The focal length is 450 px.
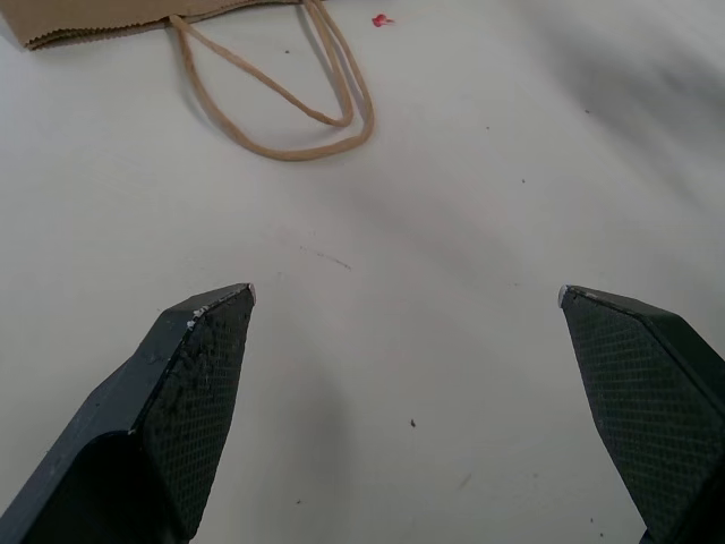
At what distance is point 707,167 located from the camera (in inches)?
10.62

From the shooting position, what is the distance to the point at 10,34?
18.5 cm

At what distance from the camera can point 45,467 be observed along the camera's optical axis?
54 mm

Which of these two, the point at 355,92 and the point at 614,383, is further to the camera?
the point at 355,92

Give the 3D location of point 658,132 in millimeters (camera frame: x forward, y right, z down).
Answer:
(274, 180, -87)

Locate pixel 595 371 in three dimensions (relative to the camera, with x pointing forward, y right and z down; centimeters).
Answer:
(8.8, 4.5, 1.9)

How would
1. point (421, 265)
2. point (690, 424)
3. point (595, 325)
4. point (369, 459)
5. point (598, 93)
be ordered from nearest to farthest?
1. point (690, 424)
2. point (595, 325)
3. point (369, 459)
4. point (421, 265)
5. point (598, 93)

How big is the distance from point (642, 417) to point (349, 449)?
8.8 cm

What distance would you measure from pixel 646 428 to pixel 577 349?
0.086 feet

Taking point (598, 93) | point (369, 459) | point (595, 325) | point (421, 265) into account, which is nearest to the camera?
point (595, 325)

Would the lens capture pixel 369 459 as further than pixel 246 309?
Yes

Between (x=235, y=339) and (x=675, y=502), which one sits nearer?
(x=675, y=502)

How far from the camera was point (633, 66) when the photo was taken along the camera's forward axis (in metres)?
0.303

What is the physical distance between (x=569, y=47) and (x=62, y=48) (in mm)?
287

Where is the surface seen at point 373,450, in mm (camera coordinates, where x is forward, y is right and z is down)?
(140, 2, 56)

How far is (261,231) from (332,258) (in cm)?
2.9

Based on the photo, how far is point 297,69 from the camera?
0.215 m

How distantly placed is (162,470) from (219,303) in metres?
0.030

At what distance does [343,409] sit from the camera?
0.472 ft

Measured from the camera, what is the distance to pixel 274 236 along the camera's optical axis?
0.553ft

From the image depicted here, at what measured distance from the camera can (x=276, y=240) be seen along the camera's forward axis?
168mm

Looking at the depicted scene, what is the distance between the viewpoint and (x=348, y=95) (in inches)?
8.45

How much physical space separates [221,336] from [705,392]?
0.075 meters
